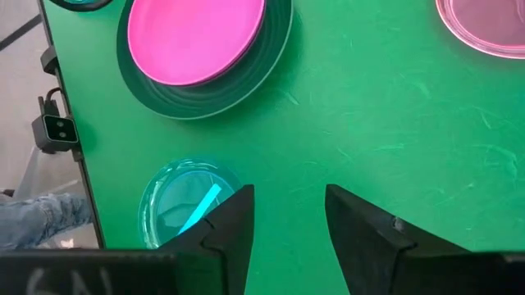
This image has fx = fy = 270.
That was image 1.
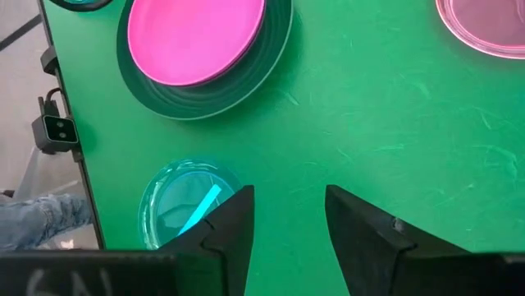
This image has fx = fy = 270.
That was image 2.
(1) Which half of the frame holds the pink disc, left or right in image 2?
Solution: right
